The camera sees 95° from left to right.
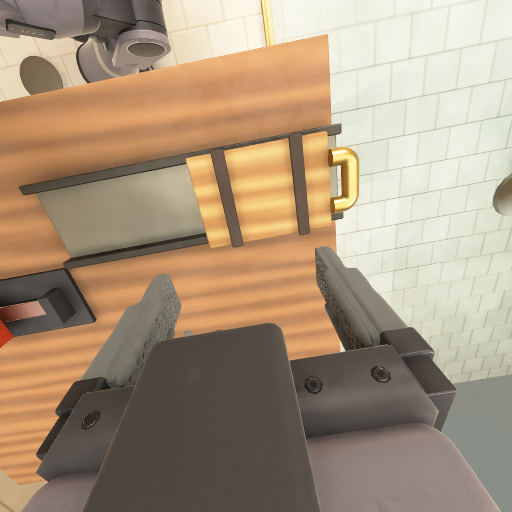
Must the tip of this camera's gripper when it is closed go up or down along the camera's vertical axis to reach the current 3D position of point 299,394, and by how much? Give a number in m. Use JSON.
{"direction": "down", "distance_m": 0.021}

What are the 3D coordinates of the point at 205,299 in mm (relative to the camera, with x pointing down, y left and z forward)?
(64, 74, 343)

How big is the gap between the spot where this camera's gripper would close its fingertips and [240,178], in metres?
0.11

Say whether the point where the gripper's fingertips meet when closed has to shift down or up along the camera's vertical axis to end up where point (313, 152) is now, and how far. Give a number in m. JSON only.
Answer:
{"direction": "up", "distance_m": 0.110}

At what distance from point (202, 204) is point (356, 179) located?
14.7 cm

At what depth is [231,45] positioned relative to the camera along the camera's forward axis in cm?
83.1

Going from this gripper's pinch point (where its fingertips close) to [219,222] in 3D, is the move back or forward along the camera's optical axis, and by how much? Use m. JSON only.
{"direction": "forward", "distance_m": 0.079}

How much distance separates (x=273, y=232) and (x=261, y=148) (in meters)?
0.08

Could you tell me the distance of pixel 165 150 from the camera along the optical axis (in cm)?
26.1

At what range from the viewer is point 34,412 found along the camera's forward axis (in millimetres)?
423

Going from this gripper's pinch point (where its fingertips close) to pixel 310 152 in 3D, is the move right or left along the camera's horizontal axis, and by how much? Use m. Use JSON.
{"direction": "right", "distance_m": 0.057}

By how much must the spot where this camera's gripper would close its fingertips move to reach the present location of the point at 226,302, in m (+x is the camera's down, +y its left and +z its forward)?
(0.054, 0.036, 0.190)

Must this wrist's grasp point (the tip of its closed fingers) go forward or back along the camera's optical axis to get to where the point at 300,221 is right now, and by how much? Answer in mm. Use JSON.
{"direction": "forward", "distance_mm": 77}

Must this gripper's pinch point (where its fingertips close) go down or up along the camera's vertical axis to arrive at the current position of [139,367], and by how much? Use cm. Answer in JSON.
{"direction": "down", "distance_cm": 3.4}

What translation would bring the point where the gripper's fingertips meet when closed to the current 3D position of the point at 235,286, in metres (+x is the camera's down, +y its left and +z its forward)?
(0.029, 0.022, 0.179)

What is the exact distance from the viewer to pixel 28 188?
0.24 meters

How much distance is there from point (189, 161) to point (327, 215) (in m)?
0.14

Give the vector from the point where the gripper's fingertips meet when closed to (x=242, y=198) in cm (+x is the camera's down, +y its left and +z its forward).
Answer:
(-7.1, 0.6, 7.0)

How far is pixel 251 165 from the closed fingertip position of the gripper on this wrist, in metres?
0.12

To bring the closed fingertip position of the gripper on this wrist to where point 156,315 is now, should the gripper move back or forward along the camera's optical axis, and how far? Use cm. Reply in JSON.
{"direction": "back", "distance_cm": 3.7}
